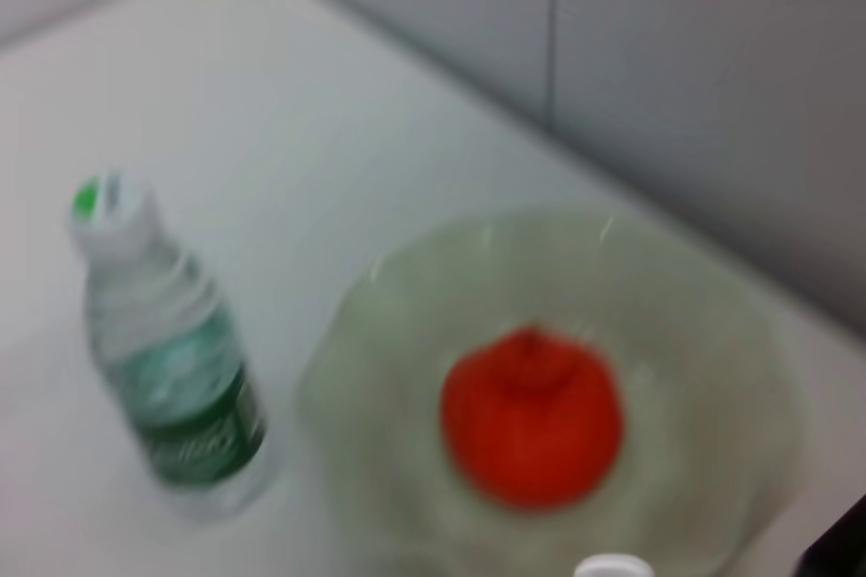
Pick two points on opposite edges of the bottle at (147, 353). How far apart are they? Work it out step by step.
Actual size ≈ 5.7 cm
Edge pixels: (103, 378), (228, 310)
Apparent size = √((228 − 103)² + (378 − 310)²) = 142 px
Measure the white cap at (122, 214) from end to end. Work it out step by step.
Actual size ≈ 3.1 cm
Edge pixels: (70, 227), (155, 206)
Apparent size = √((155 − 70)² + (227 − 206)²) = 88 px
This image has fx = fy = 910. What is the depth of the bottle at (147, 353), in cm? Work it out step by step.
Distance = focal length × actual size ÷ apparent size = 910 × 5.7 ÷ 142 = 36.5 cm
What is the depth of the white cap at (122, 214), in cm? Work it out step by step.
Distance = focal length × actual size ÷ apparent size = 910 × 3.1 ÷ 88 = 32.1 cm
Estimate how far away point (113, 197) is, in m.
0.339
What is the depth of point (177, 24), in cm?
77.5
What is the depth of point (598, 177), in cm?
58.4
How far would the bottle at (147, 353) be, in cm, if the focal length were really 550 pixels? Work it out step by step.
Distance = focal length × actual size ÷ apparent size = 550 × 5.7 ÷ 142 = 22.1 cm
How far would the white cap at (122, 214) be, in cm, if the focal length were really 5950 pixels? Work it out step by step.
Distance = focal length × actual size ÷ apparent size = 5950 × 3.1 ÷ 88 = 209.6 cm
